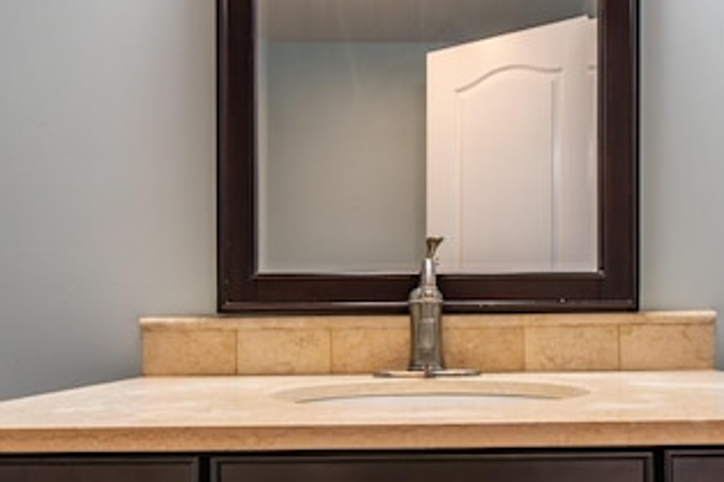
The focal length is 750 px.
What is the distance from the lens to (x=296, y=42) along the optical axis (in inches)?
47.9

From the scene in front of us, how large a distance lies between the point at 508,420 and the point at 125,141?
859 mm

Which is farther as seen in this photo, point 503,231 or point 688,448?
point 503,231

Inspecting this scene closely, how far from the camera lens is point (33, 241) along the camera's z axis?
125 cm

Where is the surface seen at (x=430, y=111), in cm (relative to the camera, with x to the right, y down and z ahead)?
(11, -19, 117)

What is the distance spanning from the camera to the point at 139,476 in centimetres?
64

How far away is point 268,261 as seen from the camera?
1.20m

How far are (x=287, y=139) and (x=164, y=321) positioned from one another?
0.34m

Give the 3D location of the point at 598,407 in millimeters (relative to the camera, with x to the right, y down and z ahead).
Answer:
(221, 155, 672)

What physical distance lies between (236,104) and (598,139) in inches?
22.0

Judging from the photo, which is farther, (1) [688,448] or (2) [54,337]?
(2) [54,337]

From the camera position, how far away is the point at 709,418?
588 mm

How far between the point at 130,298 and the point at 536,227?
2.11 ft

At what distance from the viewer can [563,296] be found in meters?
1.13

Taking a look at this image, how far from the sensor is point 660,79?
1165 millimetres

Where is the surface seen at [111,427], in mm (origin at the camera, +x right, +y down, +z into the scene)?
(-204, 156, 636)

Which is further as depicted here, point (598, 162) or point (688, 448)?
point (598, 162)

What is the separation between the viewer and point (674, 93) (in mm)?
1162

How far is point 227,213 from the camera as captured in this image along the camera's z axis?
3.94 ft

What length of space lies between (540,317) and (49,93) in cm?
84

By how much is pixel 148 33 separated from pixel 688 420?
1014 millimetres
